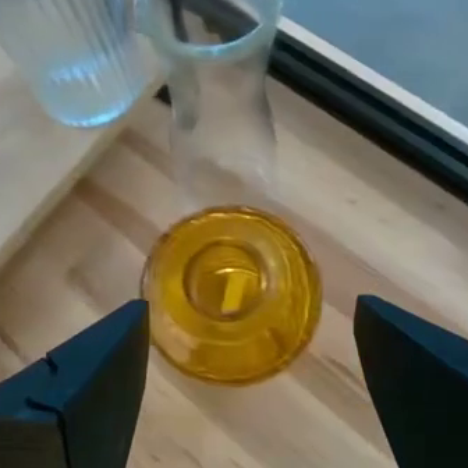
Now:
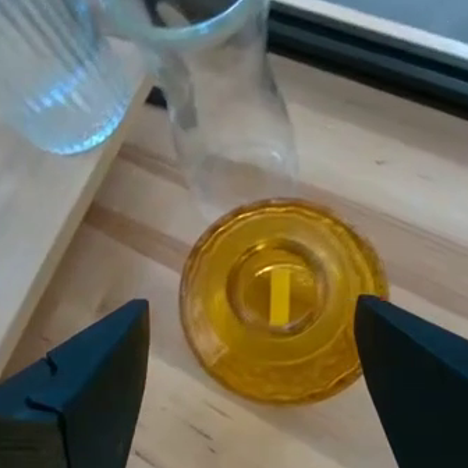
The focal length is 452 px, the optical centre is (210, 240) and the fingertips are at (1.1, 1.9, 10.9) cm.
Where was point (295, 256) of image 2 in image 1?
[249, 258]
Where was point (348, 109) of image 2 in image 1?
[335, 148]
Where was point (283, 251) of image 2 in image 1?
[239, 251]
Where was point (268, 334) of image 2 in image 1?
[210, 319]
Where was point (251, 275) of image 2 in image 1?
[208, 266]
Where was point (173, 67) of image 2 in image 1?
[183, 74]
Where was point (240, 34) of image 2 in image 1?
[246, 61]
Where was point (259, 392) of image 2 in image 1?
[193, 368]
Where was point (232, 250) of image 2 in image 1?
[195, 241]
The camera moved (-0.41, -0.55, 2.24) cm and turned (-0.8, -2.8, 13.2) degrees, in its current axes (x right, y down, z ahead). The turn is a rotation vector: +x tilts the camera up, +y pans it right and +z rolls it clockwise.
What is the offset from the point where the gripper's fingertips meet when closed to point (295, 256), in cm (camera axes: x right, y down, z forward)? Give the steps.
In image 1: (249, 258)
Lens distortion: small
With the camera's turn undone = (249, 258) rotated by (0.8, 2.8, -13.2) degrees = (274, 240)
Parallax in x = 274 − 295 = -21 px
Pixels from centre = 274 − 210 = 64 px
Depth = (focal length × move right − pixels from centre × move ahead) / parallax = (452 × (-0.41) − 64 × 2.24) / (-21) = (-185.32 − 143.36) / (-21) = -328.68 / (-21) = 15.7 cm
Right of the camera = (x − centre x) × depth / focal length = (295 − 210) × 15.7 / 452 = 3.0 cm
Down from the camera = (y − centre y) × depth / focal length = (256 − 240) × 15.7 / 452 = 0.6 cm
Offset = (right, down, depth) − fingertips = (3.0, 0.6, 15.7) − (1.1, 1.9, 10.9) = (1.9, -1.3, 4.8) cm
Between the fingers? no
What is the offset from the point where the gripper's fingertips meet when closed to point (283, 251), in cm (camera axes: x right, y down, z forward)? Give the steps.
In image 1: (239, 251)
Lens distortion: small
With the camera's turn undone = (239, 251) rotated by (0.8, 2.8, -13.2) degrees = (262, 235)
Parallax in x = 262 − 283 = -21 px
Pixels from centre = 262 − 210 = 52 px
Depth = (focal length × move right − pixels from centre × move ahead) / parallax = (452 × (-0.41) − 52 × 2.24) / (-21) = (-185.32 − 116.48) / (-21) = -301.8 / (-21) = 14.4 cm
Right of the camera = (x − centre x) × depth / focal length = (283 − 210) × 14.4 / 452 = 2.3 cm
Down from the camera = (y − centre y) × depth / focal length = (251 − 240) × 14.4 / 452 = 0.4 cm
Offset = (right, down, depth) − fingertips = (2.3, 0.4, 14.4) − (1.1, 1.9, 10.9) = (1.2, -1.5, 3.5) cm
Between the fingers? no
